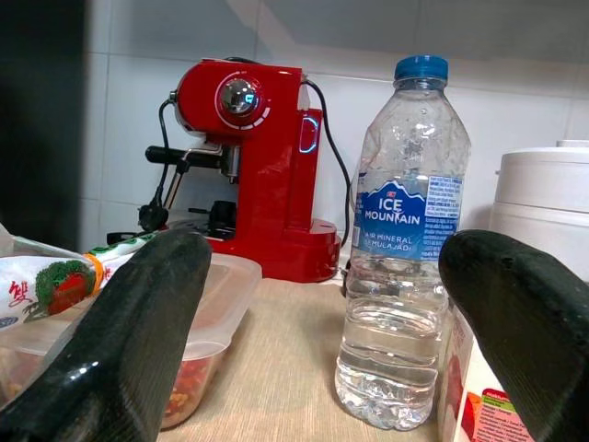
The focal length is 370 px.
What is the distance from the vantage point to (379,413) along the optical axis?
21.4cm

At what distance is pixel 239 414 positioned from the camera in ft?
0.684

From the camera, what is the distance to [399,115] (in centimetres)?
21.2

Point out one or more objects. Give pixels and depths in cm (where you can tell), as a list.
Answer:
- red coffee machine (253, 151): 49.3 cm
- water bottle (401, 249)

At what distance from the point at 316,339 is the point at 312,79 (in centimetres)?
50.4

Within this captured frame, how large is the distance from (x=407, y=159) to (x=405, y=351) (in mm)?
109

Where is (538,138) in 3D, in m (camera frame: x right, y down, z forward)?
(0.440, -0.142, 0.669)

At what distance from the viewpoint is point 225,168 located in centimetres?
58.4

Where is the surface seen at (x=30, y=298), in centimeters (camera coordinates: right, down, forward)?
(-11.0, 3.4, 15.3)

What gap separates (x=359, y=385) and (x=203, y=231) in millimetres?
409

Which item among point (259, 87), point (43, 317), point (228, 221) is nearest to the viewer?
point (43, 317)

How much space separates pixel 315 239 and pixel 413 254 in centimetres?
30.6

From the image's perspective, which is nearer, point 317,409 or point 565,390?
point 565,390

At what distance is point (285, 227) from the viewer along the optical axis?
1.635ft

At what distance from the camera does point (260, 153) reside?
491mm

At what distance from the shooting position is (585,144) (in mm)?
499

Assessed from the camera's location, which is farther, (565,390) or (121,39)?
(121,39)

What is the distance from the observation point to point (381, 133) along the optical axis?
0.215m
